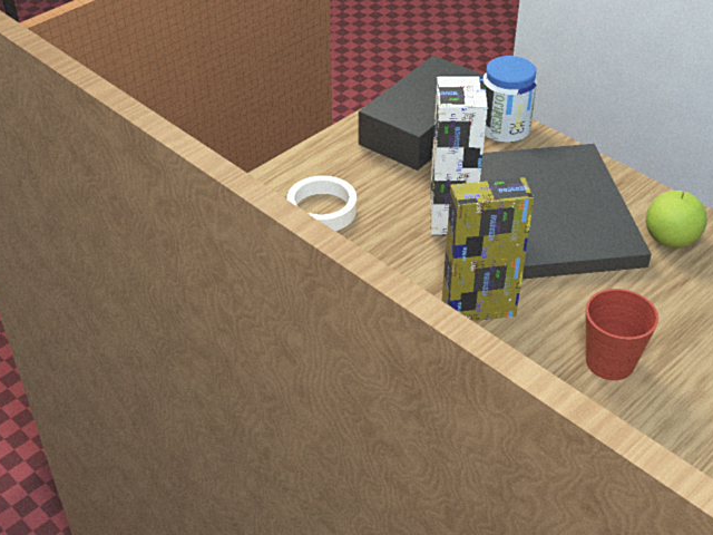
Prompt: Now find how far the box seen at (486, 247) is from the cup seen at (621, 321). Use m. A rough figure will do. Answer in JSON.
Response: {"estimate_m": 0.2}

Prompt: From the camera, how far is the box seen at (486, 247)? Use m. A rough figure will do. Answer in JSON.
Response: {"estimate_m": 1.2}

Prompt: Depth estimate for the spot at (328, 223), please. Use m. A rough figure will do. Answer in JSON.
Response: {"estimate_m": 1.4}

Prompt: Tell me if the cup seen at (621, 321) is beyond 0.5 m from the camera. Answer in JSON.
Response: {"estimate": true}

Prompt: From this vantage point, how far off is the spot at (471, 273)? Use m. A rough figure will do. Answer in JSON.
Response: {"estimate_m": 1.2}

